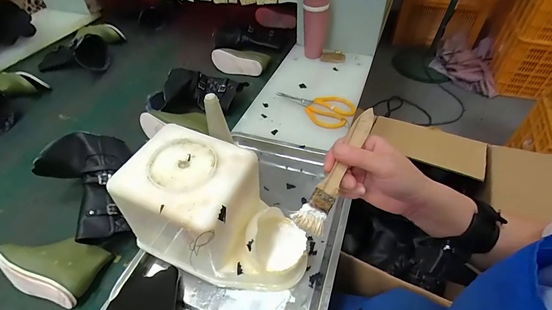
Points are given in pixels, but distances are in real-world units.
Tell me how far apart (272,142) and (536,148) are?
1452mm

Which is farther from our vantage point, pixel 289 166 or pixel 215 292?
pixel 289 166

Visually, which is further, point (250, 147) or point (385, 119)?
point (385, 119)

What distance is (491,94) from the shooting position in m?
2.26

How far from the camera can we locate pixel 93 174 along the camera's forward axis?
0.56m

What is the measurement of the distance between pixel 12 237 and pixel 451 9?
2936mm

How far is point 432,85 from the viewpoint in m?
2.32

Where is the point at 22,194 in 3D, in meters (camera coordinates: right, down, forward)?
(-0.530, 0.083, 0.629)

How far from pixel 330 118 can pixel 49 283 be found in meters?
0.59

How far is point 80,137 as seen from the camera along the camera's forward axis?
0.58 meters

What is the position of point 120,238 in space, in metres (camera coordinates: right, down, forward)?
(-0.283, 0.153, 0.547)

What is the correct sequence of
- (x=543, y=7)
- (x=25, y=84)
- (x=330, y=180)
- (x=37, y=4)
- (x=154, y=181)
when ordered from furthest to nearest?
(x=543, y=7) → (x=37, y=4) → (x=25, y=84) → (x=154, y=181) → (x=330, y=180)

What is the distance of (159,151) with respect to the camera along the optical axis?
0.39 metres

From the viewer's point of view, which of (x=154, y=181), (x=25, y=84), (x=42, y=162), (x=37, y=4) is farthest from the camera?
(x=37, y=4)

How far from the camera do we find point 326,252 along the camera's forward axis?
0.47 meters

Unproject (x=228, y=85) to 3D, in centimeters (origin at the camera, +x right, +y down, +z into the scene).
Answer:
(-12.9, -18.8, 81.4)

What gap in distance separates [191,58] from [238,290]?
1.01m

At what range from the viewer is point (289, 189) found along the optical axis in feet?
1.82

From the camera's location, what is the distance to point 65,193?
0.62 m

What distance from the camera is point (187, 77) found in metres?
0.78

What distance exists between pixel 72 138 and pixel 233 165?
0.40m

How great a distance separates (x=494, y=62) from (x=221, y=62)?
2.28 m

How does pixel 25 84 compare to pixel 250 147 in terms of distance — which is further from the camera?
pixel 25 84
